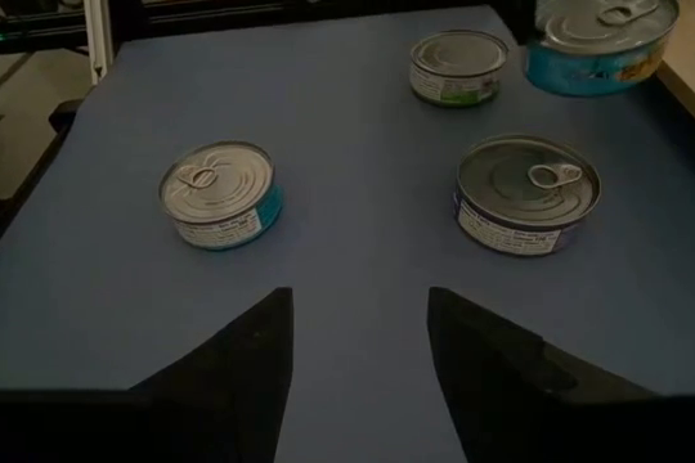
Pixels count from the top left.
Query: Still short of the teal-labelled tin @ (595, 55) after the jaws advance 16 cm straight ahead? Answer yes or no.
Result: no
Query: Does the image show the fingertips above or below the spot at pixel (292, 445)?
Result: above
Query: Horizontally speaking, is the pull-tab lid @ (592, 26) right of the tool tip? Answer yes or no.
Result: yes
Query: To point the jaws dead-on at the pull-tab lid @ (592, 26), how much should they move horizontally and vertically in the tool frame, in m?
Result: 0.127 m right, then 0.080 m up
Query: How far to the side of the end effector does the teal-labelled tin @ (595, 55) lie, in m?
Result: 0.123 m right
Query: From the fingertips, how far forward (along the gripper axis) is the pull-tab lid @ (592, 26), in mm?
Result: 137 mm
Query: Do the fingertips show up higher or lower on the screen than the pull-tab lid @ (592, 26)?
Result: lower
